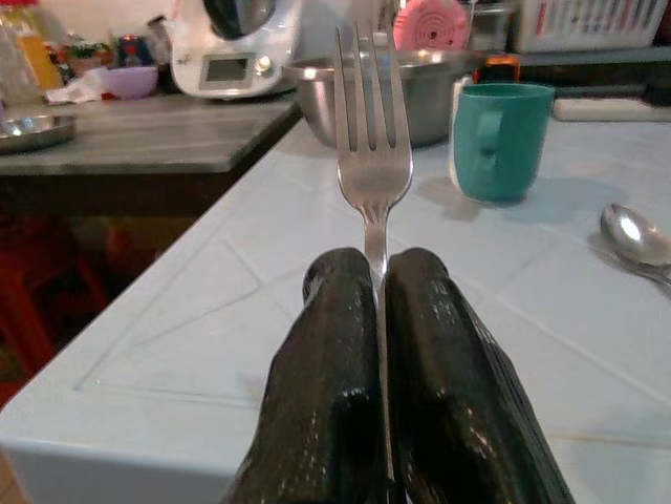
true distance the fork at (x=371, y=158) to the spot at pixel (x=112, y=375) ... 18 cm
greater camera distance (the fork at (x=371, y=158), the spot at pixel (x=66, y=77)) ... The spot at pixel (x=66, y=77)
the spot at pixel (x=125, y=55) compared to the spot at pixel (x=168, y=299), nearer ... The spot at pixel (x=168, y=299)
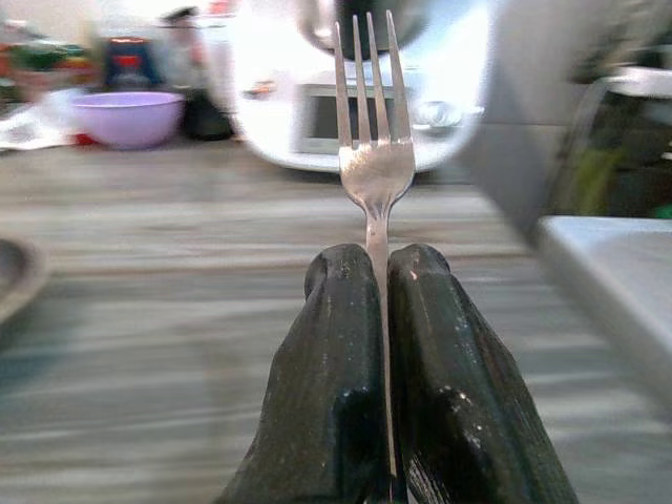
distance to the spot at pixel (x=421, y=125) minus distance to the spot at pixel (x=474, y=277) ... 16 cm
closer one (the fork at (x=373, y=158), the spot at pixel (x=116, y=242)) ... The fork at (x=373, y=158)
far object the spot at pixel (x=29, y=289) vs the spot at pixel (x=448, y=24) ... The spot at pixel (x=448, y=24)
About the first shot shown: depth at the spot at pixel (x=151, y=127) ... 77 cm
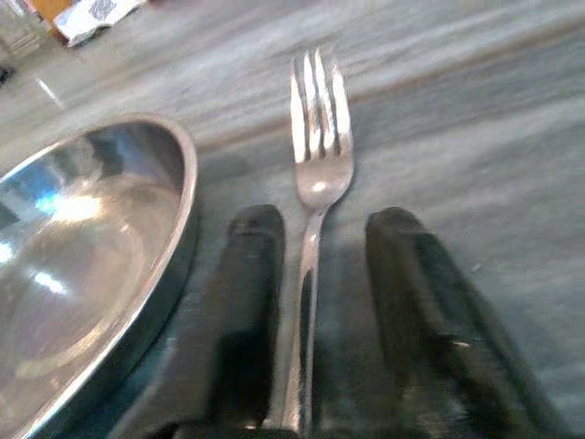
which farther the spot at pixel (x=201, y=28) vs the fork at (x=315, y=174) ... The spot at pixel (x=201, y=28)
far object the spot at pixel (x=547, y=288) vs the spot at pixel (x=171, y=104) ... The spot at pixel (x=171, y=104)
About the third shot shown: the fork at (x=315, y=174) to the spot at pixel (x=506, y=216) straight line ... 6 cm
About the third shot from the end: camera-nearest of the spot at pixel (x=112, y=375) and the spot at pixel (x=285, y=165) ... The spot at pixel (x=112, y=375)
